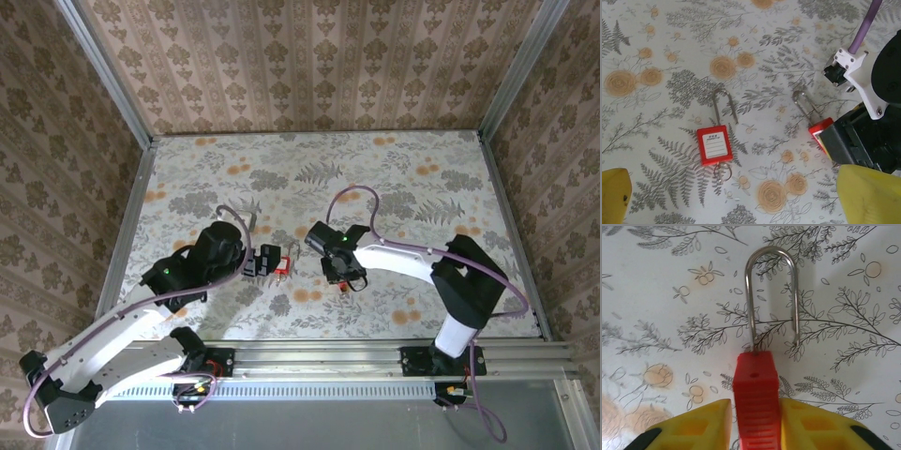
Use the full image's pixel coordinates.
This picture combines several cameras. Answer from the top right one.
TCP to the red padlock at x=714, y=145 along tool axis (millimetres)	151
